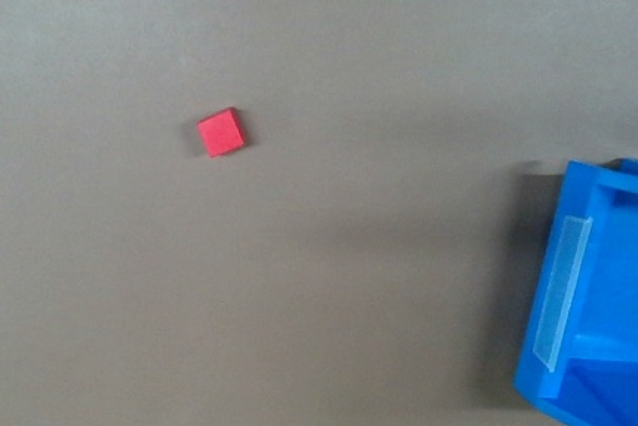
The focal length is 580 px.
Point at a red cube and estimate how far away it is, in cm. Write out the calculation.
Pixel: (221, 135)
Edges: (202, 140), (239, 125)
Apparent size = √((239 - 202)² + (140 - 125)²) = 40 px
True size ≈ 3.8 cm
Depth = focal length × true size / apparent size = 580 × 3.8 / 40 = 55.1 cm
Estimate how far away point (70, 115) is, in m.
0.570
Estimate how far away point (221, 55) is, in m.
0.545
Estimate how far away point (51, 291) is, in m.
0.633
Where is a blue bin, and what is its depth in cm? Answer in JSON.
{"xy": [617, 356], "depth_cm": 61.9}
